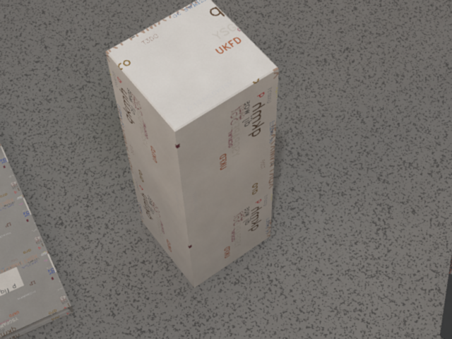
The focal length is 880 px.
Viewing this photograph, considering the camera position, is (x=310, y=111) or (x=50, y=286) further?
(x=310, y=111)

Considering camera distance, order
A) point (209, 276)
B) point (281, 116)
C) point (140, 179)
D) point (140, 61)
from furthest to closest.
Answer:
point (281, 116) > point (209, 276) > point (140, 179) > point (140, 61)

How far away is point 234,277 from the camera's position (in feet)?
2.022

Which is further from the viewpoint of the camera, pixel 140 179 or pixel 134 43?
pixel 140 179

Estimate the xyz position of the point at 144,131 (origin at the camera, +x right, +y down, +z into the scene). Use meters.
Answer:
(-0.046, -0.021, 0.497)

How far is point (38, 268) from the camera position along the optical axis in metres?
0.611

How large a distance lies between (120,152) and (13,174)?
82mm

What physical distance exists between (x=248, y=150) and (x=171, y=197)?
55 mm

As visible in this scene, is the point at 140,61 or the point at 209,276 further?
the point at 209,276

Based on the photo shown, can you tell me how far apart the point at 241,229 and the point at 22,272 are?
156 millimetres

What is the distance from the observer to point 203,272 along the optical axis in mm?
603

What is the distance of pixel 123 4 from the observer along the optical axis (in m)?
0.753

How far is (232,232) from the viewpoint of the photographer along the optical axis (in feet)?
1.920

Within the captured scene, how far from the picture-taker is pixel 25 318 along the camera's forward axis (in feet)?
1.939

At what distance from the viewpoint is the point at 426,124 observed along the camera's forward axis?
681 millimetres

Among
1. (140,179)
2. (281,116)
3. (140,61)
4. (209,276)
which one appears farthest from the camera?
(281,116)

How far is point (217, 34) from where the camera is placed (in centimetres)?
47.9

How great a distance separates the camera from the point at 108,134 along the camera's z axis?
26.87 inches

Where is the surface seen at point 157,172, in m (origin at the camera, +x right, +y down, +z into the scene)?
(-0.041, 0.002, 0.524)

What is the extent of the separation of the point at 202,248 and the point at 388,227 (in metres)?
0.147

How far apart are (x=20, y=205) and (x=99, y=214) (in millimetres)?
57

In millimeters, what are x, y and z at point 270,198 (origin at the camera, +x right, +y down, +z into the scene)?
(30, 19, 584)

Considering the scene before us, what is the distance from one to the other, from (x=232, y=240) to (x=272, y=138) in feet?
0.330
